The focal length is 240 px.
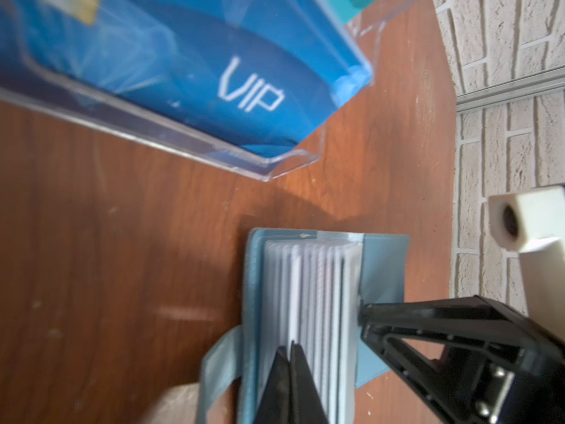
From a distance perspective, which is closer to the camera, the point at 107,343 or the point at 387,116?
the point at 107,343

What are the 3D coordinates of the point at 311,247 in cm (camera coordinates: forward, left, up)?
(10.3, -1.3, -1.5)

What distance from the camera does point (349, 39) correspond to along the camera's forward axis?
0.070 m

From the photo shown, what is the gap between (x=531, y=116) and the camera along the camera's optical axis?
0.538 m

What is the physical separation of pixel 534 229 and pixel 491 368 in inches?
2.77

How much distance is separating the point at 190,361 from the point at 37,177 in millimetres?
73

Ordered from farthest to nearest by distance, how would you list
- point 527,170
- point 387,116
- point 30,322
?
1. point 527,170
2. point 387,116
3. point 30,322

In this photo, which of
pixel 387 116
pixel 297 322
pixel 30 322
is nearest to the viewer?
pixel 30 322

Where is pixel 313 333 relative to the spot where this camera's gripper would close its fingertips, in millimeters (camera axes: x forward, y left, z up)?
(7, -11, 6)

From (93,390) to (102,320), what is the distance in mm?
19

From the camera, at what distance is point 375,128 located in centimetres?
22.3

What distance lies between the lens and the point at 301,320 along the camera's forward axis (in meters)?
0.100

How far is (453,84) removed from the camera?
0.574 m

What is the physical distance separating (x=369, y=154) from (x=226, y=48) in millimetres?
177

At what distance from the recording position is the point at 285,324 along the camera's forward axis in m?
0.099

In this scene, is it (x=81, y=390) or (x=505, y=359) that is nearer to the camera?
(x=81, y=390)

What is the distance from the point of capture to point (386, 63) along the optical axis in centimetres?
24.7

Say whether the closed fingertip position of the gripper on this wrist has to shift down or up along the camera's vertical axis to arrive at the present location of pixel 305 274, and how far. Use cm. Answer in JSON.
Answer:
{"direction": "up", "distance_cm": 2.9}

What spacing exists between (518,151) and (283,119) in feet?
2.351

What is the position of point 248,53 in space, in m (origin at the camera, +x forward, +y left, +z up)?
(0.065, 0.009, 0.039)

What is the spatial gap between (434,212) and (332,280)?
1.322 ft

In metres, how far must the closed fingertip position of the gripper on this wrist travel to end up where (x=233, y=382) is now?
0.031

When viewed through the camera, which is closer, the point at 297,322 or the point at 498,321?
the point at 297,322

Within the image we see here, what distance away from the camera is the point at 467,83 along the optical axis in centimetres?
58.0

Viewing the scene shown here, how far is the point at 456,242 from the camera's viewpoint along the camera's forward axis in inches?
23.09

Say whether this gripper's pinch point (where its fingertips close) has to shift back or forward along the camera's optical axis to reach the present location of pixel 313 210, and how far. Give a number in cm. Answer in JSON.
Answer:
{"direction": "forward", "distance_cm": 5.8}

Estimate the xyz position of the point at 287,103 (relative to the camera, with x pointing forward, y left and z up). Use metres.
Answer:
(0.083, -0.002, 0.034)
